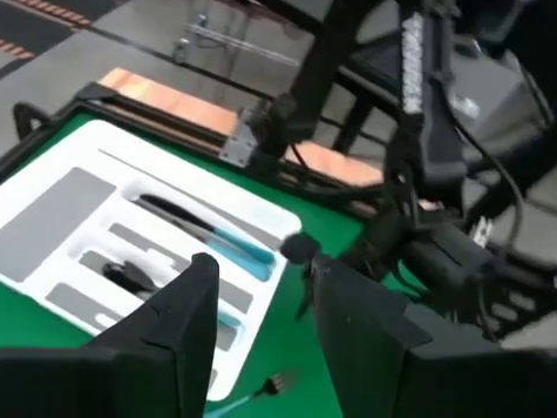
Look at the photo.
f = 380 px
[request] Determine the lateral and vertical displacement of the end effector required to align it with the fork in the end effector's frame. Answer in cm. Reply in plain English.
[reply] You point straight at the fork after moving 4.5 cm right and 30.4 cm down.
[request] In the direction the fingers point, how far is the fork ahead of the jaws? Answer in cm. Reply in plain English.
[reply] Moving straight along its axis, the tool tip reaches the level of the fork after 27.0 cm.
